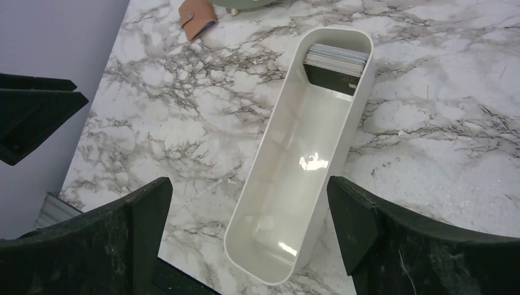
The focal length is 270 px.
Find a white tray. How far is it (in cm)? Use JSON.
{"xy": [282, 206], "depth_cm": 41.2}
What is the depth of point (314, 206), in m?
0.31
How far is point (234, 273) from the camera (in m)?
0.42
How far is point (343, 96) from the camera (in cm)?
40.6
